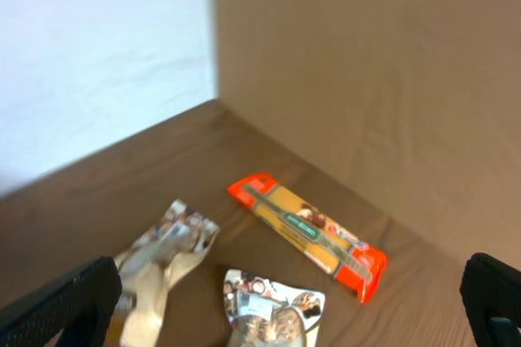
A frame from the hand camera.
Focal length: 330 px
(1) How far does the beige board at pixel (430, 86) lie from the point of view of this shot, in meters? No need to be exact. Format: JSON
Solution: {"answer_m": 0.46}
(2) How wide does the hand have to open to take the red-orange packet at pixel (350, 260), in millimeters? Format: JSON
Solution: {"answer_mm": 73}
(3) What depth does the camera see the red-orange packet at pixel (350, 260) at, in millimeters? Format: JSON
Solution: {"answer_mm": 518}
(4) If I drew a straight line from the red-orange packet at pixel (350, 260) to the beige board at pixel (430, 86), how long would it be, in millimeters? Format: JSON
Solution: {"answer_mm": 288}
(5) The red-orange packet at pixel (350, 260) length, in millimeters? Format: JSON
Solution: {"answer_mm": 294}
